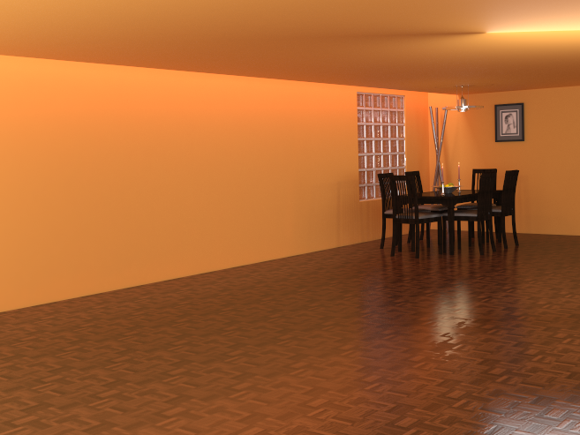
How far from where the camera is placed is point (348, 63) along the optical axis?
599cm

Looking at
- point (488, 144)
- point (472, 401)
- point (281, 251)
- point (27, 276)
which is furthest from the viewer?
point (488, 144)

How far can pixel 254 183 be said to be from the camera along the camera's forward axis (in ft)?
24.5

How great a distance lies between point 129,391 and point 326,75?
13.2 ft

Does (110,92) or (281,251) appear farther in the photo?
(281,251)

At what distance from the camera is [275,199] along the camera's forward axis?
7739 mm

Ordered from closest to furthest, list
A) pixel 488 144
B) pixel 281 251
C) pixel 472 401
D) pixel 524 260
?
pixel 472 401, pixel 524 260, pixel 281 251, pixel 488 144

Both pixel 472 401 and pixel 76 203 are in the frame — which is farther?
pixel 76 203

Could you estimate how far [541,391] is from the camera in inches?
133

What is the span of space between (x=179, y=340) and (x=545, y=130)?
624 cm

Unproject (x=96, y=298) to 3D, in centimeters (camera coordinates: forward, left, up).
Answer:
(583, 144, -60)

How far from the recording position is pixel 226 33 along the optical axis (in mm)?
4316

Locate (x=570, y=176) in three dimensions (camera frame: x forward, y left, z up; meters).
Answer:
(9.10, -3.24, 0.47)

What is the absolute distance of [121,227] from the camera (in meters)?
6.21

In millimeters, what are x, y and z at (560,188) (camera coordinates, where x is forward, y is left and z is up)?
(9182, -3142, 342)

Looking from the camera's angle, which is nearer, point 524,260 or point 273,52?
point 273,52

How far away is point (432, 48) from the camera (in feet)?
17.2

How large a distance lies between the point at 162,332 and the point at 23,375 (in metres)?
1.02

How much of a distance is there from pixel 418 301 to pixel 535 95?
188 inches

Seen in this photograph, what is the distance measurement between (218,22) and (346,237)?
16.6 ft

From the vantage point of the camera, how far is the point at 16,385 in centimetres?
364

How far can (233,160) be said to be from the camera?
285 inches

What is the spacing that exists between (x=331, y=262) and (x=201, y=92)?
2.01 meters
